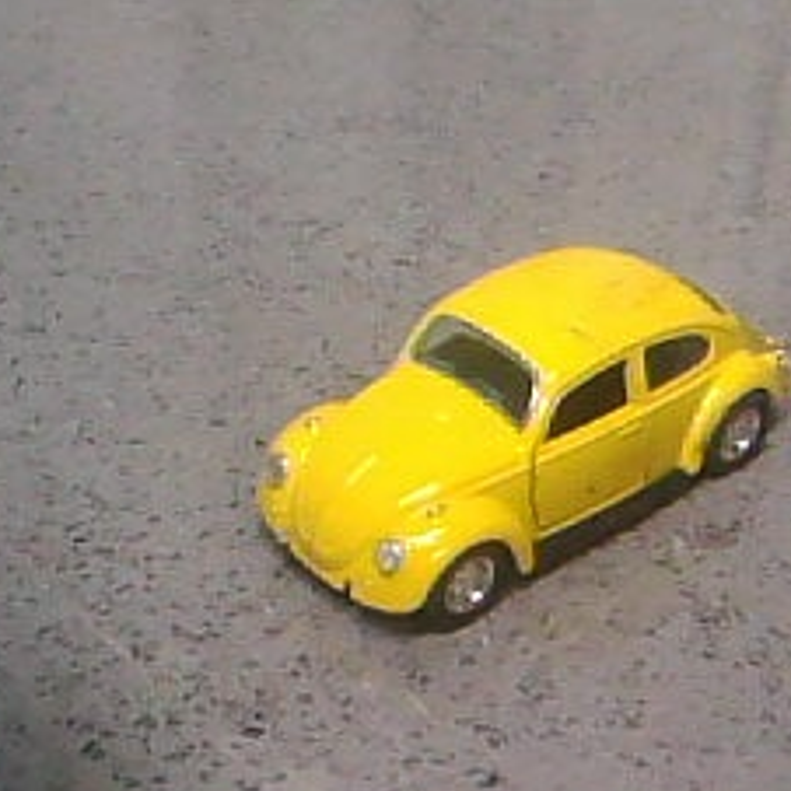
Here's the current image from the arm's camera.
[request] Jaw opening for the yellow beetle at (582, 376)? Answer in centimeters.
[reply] About 4.6 centimeters.
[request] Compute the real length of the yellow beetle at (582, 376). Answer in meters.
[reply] Somewhere around 0.092 meters.
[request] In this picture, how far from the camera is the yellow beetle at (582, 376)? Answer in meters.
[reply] That's 0.297 meters.
